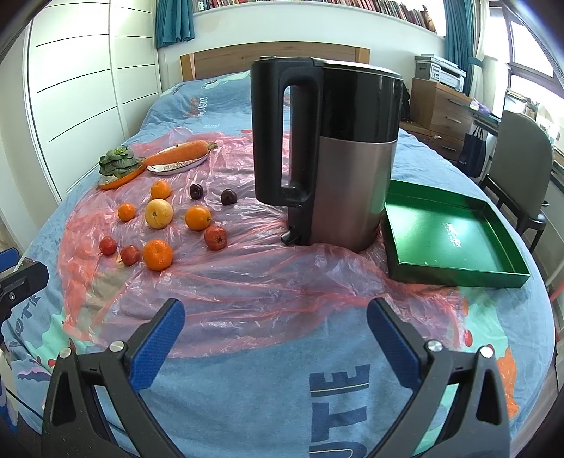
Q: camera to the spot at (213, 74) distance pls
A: The spot at (213, 74) has a depth from the camera of 137.1 cm.
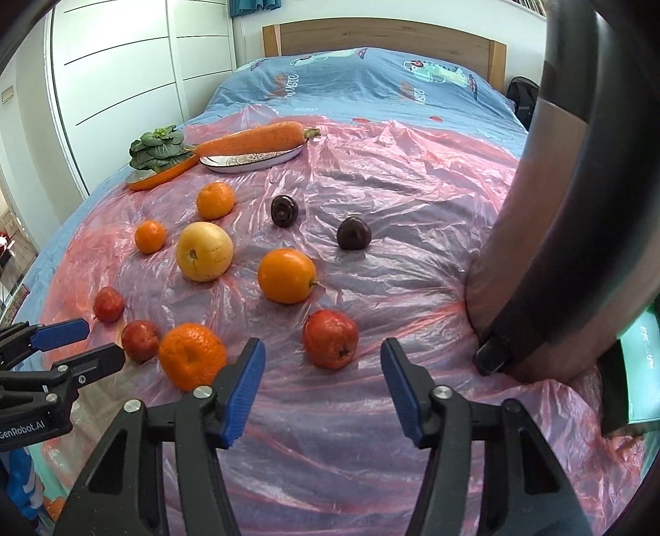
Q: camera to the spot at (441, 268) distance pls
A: The spot at (441, 268) has a depth from the camera of 19.0 cm.
